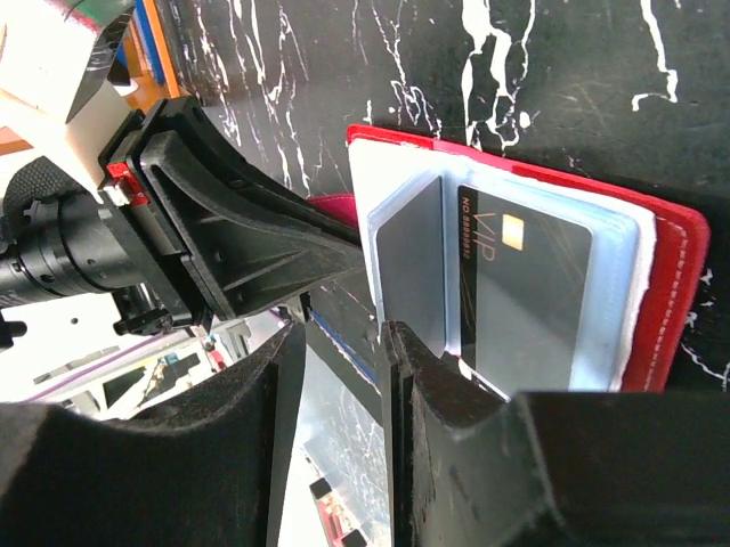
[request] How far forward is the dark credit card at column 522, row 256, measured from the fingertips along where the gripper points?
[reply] 0.015 meters
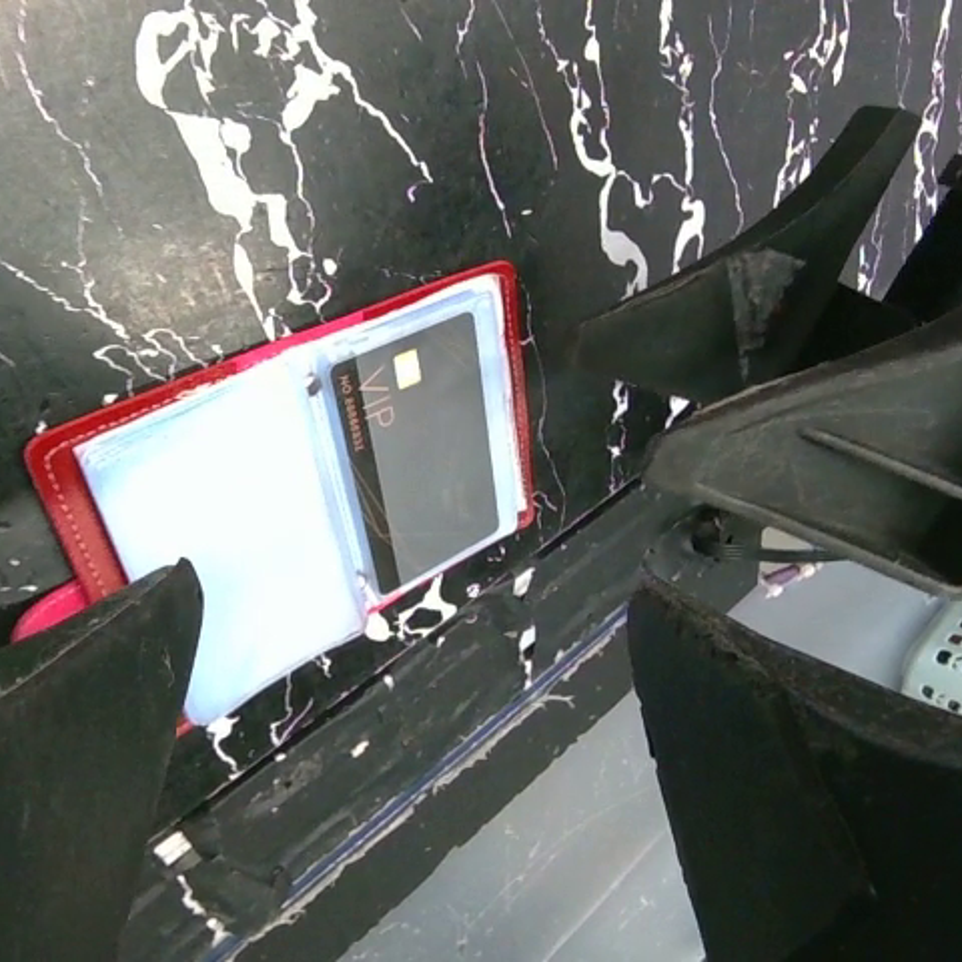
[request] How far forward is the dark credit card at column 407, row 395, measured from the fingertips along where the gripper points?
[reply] 0.098 meters
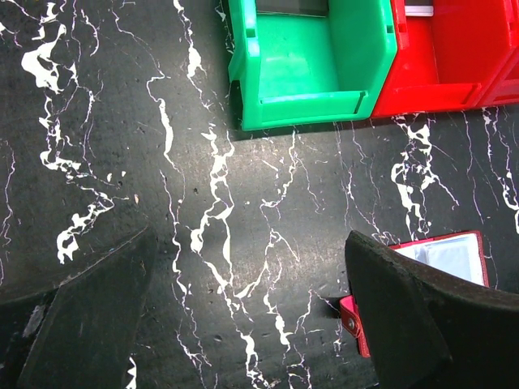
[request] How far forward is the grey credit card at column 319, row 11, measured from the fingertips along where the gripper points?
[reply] 0.256 meters
